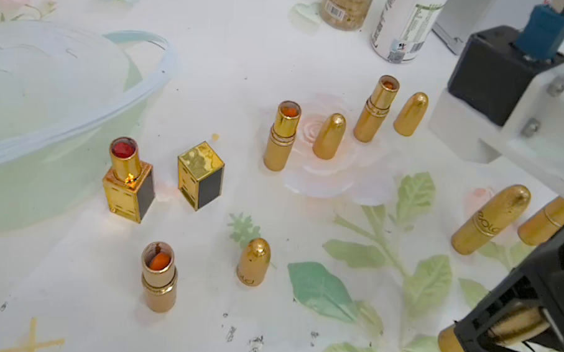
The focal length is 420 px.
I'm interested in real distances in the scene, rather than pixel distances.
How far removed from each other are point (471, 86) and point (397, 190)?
0.177 metres

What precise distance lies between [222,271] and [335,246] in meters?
0.083

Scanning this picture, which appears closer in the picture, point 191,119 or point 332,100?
point 191,119

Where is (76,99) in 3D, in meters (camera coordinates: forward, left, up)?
(0.332, 0.166, 0.059)

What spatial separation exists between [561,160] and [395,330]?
6.46 inches

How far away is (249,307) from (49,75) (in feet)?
0.793

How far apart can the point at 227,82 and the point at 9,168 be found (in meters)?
0.180

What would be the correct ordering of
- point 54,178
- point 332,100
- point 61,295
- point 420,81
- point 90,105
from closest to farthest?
point 61,295 → point 54,178 → point 90,105 → point 332,100 → point 420,81

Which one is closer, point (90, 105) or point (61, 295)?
point (61, 295)

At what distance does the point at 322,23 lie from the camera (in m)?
0.445

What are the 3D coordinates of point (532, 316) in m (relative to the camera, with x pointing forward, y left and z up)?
(0.192, -0.112, -0.059)

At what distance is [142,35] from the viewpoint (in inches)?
15.19

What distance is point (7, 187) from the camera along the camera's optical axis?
11.14 inches

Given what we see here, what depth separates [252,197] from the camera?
1.037 feet

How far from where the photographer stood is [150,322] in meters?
0.256

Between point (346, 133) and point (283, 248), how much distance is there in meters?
0.121

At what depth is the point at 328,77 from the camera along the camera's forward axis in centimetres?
40.2

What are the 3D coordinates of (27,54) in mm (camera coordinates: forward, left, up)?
(347, 215, 97)

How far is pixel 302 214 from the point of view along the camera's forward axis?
0.316 metres

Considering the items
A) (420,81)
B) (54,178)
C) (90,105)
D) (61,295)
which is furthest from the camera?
(420,81)

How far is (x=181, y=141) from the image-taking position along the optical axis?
330mm

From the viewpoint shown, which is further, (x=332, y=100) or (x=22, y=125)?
(x=332, y=100)

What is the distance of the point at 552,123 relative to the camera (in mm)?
160
